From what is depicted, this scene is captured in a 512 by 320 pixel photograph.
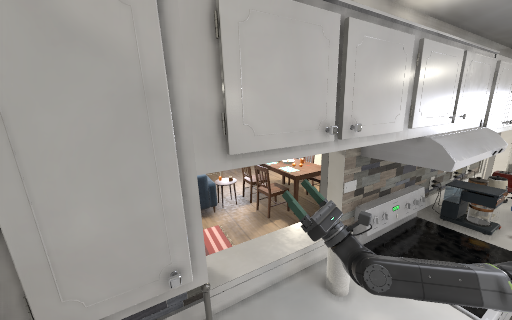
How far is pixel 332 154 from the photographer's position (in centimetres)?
125.6

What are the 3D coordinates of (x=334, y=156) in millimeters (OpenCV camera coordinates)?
(494, -22, 1244)

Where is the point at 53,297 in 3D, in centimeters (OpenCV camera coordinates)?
(-37.3, 25.3, 36.4)

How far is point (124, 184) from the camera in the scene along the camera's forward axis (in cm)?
38.5

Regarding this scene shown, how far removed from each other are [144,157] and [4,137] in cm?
18.7

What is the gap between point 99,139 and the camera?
35.4 cm

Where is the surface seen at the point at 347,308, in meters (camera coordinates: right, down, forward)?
(0.424, 0.687, 0.916)

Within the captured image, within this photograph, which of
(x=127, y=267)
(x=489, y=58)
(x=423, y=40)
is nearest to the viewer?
(x=127, y=267)

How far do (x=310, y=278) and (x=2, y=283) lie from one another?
1.14 metres

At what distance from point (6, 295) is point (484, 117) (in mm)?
2209

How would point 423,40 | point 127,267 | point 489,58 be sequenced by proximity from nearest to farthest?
1. point 127,267
2. point 423,40
3. point 489,58

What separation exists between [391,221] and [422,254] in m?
0.23

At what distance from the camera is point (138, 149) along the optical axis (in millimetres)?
385

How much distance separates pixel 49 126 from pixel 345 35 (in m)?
0.74

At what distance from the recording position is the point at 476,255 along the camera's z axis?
1195 millimetres

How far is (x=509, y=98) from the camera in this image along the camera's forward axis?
140.5 centimetres

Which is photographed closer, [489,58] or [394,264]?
[394,264]

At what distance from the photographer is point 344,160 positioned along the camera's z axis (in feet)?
3.88

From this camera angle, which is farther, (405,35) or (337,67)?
(405,35)

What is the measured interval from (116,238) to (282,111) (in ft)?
1.54

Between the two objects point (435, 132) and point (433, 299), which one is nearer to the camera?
point (433, 299)

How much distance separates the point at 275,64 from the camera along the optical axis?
0.49 meters

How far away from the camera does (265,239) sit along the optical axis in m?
1.21
